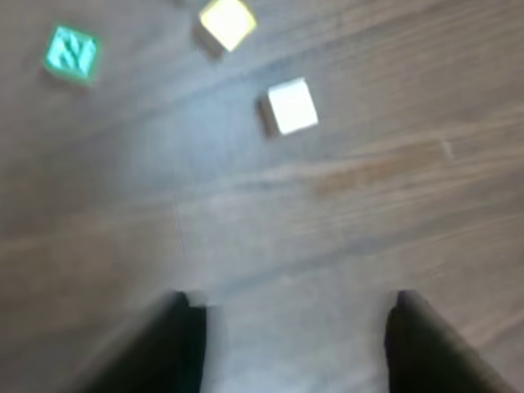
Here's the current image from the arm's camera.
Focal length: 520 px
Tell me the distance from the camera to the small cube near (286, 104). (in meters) 0.368 metres
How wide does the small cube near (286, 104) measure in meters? 0.034 metres
